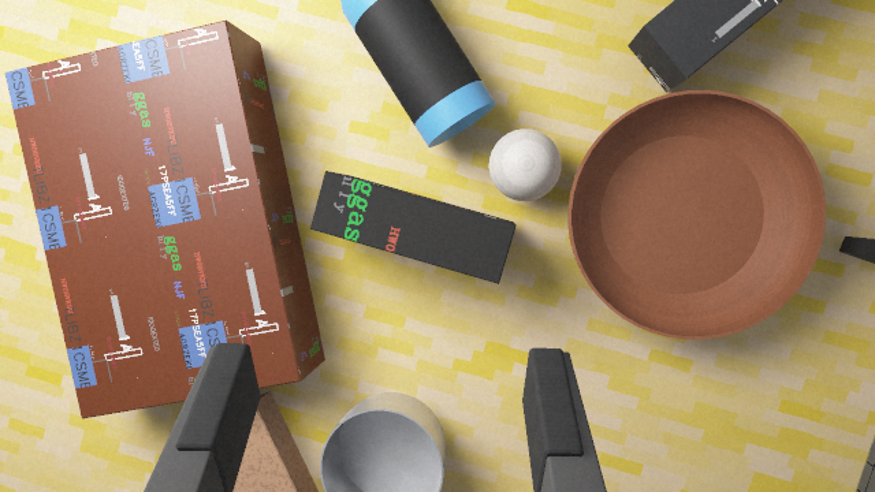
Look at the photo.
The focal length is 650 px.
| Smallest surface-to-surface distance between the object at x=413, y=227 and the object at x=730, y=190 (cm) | 3.0 |
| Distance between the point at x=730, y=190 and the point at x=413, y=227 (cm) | 19.3 |
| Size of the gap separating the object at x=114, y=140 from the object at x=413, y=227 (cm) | 2.6 |
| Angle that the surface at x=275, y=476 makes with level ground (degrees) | 0 |
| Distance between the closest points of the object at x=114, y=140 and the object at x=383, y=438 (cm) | 3.4 |
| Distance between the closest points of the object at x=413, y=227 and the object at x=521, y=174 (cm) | 1.3 |
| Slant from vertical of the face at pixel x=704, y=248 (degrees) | 90 |
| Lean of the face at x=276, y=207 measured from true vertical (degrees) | 0 |
